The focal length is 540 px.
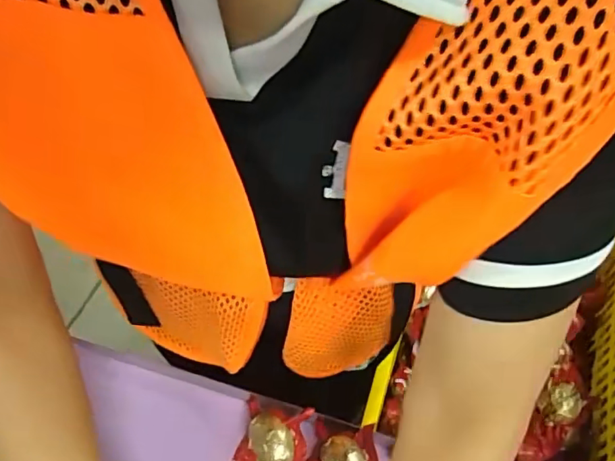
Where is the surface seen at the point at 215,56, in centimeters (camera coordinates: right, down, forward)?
(-3.6, -6.6, 22.3)

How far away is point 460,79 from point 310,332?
31.9 cm

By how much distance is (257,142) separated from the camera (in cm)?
25.5

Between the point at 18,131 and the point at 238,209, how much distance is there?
3.83 inches

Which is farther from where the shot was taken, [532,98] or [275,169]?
[275,169]

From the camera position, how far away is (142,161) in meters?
0.256

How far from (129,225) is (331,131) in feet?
0.390

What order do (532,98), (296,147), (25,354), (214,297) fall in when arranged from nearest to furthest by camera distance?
(532,98)
(296,147)
(25,354)
(214,297)

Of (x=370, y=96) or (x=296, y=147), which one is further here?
(x=296, y=147)

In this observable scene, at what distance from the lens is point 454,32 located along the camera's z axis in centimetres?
21.0

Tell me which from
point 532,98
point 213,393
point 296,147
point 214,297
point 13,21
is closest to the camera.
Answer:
point 532,98

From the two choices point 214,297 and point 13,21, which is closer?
point 13,21

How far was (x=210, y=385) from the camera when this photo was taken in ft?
1.795

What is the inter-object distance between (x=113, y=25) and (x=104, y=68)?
0.057 feet

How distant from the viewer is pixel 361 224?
28.3 centimetres

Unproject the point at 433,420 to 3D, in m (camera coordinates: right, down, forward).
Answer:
(0.072, 0.109, 0.291)

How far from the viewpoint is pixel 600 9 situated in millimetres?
179

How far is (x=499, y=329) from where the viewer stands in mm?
266

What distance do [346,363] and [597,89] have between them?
41.5 cm

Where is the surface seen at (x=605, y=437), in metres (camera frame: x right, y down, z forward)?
(0.363, 0.252, 0.613)

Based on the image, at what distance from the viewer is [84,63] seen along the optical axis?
0.225 meters

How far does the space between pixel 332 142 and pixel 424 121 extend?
4.3cm

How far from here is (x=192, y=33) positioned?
21.8 cm
